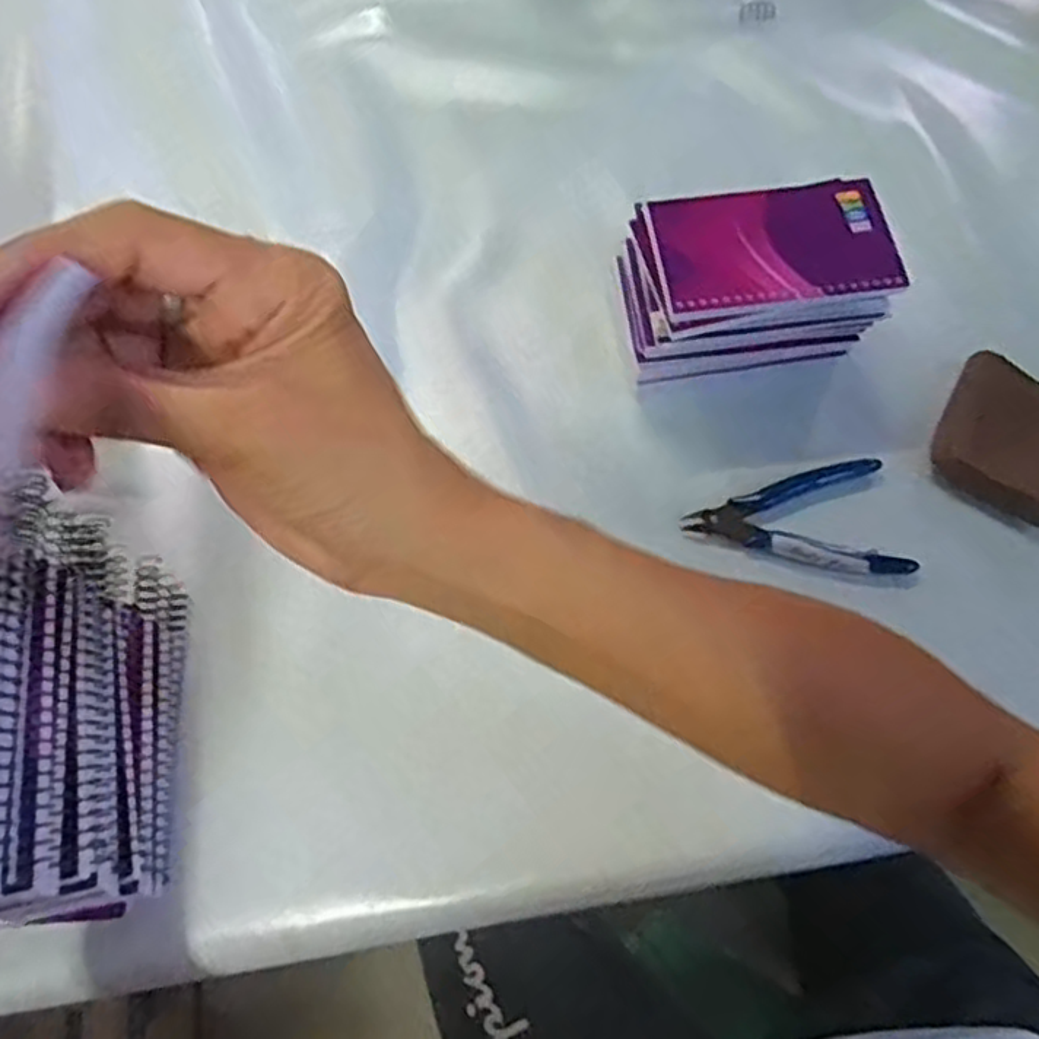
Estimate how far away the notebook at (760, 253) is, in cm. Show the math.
Edges: (655, 267), (888, 228)
Physical span parallel to the image plane ≈ 13.1 cm
Span in pixels = √((888 - 655)² + (267 - 228)²) = 236 px
Focal length ≈ 880 px
Distance = focal length · physical span / span in pixels = 880 · 13.1 / 236 = 48.8 cm
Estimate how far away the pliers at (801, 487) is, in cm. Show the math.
Edges: (680, 523), (919, 569)
Physical span parallel to the image plane ≈ 13.7 cm
Span in pixels = √((919 - 680)² + (569 - 523)²) = 243 px
Distance = focal length · physical span / span in pixels = 880 · 13.7 / 243 = 49.6 cm
